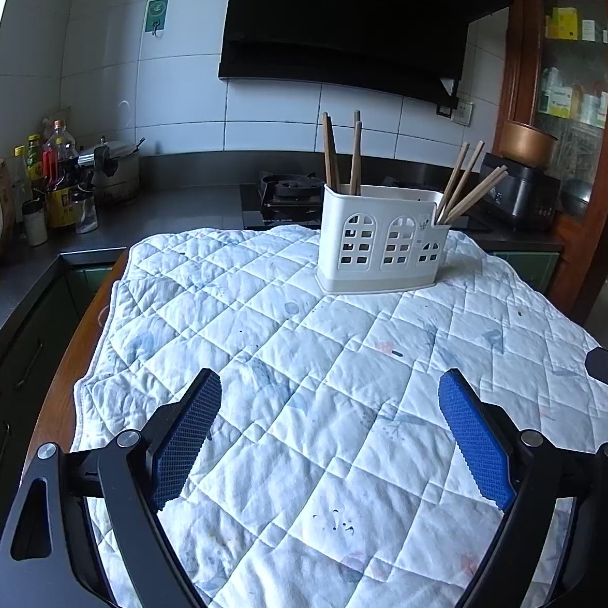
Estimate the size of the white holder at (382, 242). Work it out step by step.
Physical size ≈ 15.8 cm
Edge pixels: (379, 292), (388, 187)
Size in the image = √((388 − 379)² + (292 − 187)²) = 105 px
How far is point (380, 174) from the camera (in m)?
1.190
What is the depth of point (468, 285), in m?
0.522
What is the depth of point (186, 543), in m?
0.148
